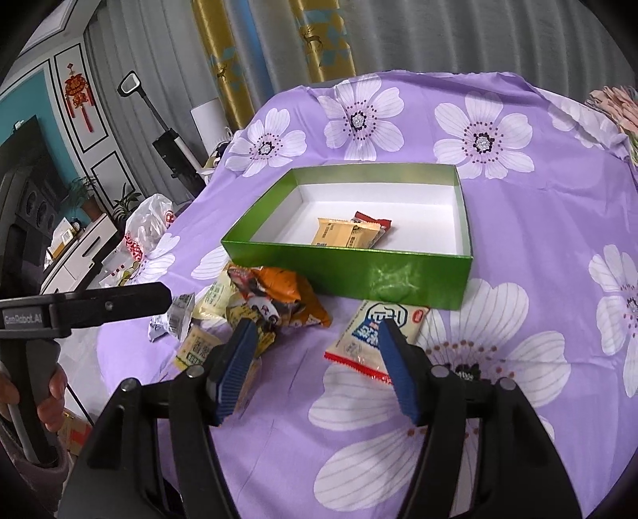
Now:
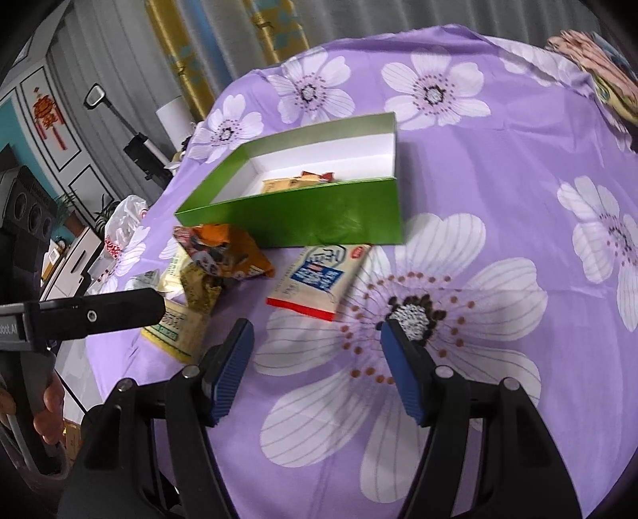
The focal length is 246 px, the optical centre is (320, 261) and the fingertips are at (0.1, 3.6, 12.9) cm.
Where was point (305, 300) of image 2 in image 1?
[368, 360]
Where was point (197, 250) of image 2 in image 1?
[255, 295]
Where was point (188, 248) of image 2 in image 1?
[244, 290]
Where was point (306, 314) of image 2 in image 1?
[368, 374]
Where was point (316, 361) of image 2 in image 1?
[374, 419]
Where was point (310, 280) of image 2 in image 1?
[372, 340]
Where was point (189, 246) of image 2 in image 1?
[246, 289]
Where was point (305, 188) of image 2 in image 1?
[375, 249]
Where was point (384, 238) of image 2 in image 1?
[441, 301]
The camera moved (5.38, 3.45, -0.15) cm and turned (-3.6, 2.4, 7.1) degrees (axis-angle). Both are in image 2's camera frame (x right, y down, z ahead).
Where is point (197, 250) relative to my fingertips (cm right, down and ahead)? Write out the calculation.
In image 1: (255, 295)
Lens distortion: too large to triangulate
Estimated depth ~ 21.0 cm
Right of the camera ~ -11.6 cm
Down from the camera ~ -1.0 cm
Offset = (right, down, depth) - fingertips = (-11.6, -1.0, 21.0) - (0.1, 3.6, 12.9) = (-11.7, -4.6, 8.1) cm
Would the fingertips close on that exact spot? no
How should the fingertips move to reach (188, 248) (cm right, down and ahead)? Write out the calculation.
In image 1: (244, 290)
Lens distortion: too large to triangulate
Estimated depth ~ 21.3 cm
Right of the camera ~ -12.9 cm
Down from the camera ~ -1.3 cm
Offset = (right, down, depth) - fingertips = (-12.9, -1.3, 21.3) - (0.1, 3.6, 12.9) = (-13.0, -4.9, 8.4) cm
Would the fingertips close on that exact spot? no
